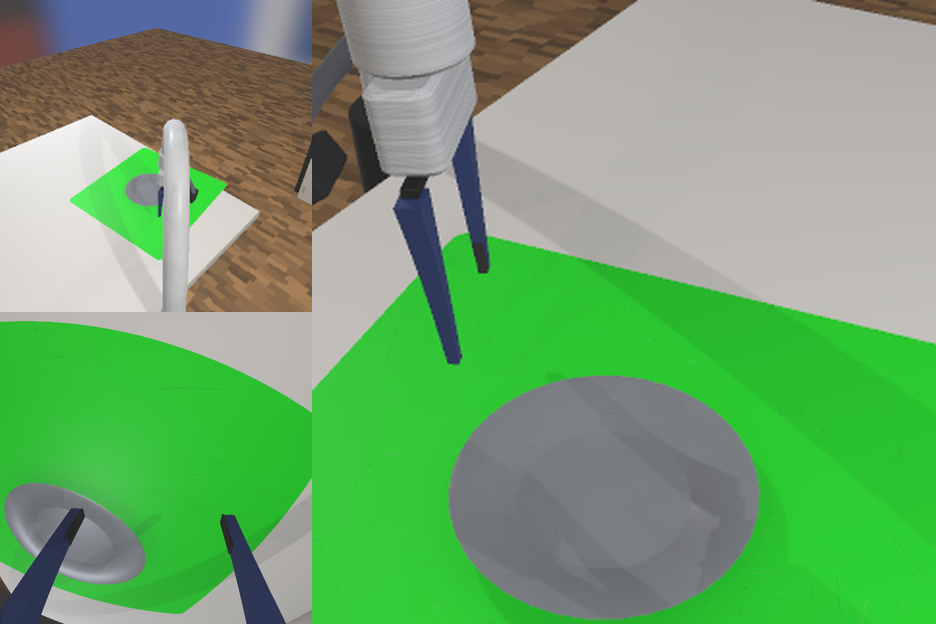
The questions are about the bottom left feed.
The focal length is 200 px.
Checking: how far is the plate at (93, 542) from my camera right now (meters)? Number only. 0.213
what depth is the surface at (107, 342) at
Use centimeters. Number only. 11.3
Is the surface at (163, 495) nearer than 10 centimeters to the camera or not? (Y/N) N.
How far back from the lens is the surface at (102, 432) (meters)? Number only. 0.147
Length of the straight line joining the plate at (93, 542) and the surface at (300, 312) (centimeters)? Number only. 29.9
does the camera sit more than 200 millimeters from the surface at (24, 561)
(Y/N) Y.
